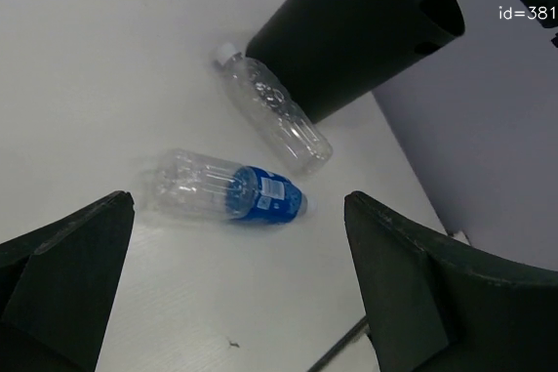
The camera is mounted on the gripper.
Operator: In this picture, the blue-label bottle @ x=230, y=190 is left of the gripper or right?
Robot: left
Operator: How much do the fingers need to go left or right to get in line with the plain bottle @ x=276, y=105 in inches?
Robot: right: 1.5 inches
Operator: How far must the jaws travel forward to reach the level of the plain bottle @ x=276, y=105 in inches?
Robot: 11.4 inches
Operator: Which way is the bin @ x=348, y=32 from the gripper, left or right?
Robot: right
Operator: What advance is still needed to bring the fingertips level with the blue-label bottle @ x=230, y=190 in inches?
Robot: 6.0 inches
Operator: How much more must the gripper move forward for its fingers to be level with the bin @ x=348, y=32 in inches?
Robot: 12.6 inches
